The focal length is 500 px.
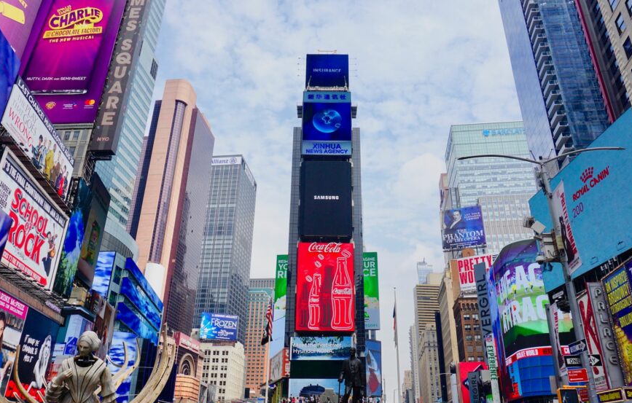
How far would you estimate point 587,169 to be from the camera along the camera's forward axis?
149 feet

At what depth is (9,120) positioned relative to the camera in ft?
105

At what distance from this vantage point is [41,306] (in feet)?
134

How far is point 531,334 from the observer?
63.7m

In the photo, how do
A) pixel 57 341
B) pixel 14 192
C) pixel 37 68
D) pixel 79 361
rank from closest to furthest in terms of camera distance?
pixel 79 361
pixel 14 192
pixel 37 68
pixel 57 341

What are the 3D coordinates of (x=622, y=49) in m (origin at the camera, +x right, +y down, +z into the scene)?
(26.03, -12.90, 42.60)

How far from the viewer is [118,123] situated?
43656 mm

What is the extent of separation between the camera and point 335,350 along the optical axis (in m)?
73.7

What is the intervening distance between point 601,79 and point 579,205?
31.8m

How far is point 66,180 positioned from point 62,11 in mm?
15125

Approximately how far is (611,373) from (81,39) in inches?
1920

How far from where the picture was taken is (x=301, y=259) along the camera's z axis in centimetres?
7637

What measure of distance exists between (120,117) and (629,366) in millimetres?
43578

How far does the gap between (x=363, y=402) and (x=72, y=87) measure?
4074 centimetres

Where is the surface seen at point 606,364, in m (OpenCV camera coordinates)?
(20.36, 11.37, 35.53)

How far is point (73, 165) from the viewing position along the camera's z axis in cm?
4377

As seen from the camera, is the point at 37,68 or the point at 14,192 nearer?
the point at 14,192

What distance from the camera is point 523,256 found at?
64484 millimetres

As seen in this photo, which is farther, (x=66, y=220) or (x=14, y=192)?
(x=66, y=220)

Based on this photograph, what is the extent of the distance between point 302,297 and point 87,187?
122 feet

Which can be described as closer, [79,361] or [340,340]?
[79,361]

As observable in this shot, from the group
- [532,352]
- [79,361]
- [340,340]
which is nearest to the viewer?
[79,361]

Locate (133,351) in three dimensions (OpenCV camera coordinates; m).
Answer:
(-26.48, 21.70, 73.01)
